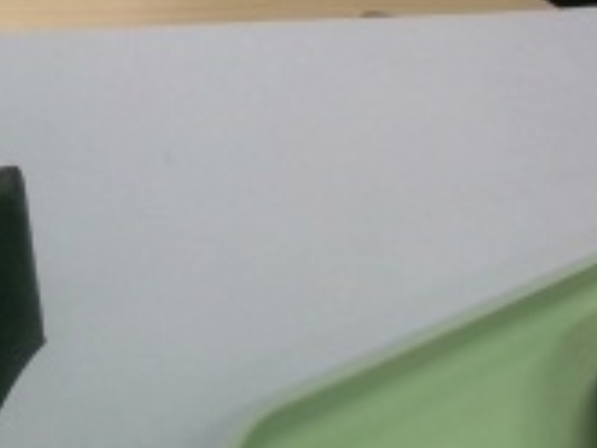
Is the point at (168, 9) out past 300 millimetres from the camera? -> yes
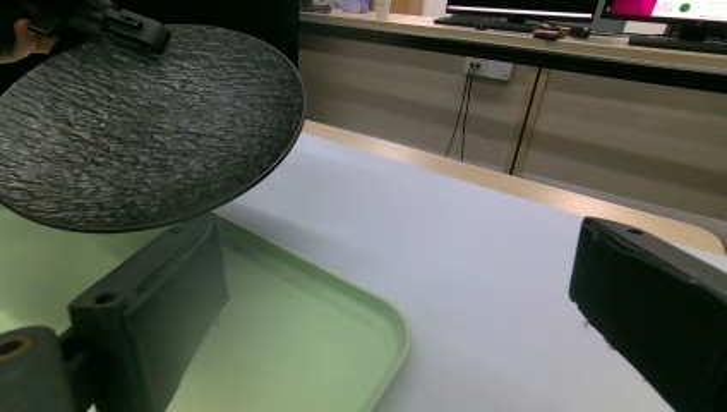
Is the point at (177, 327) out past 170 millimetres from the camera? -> no
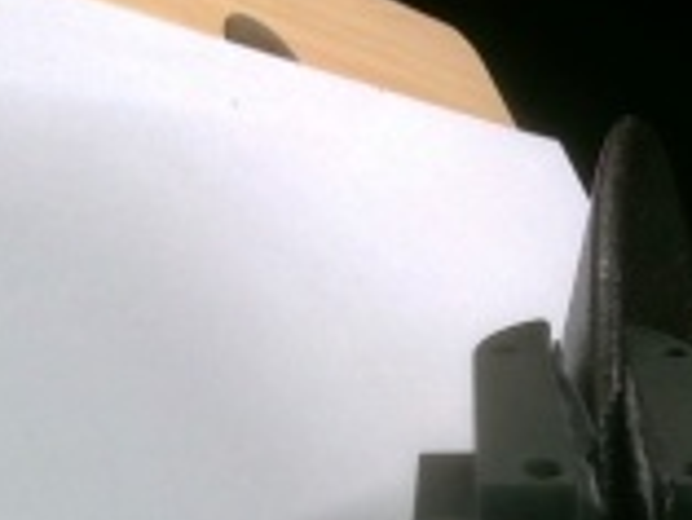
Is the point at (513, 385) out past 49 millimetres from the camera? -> yes
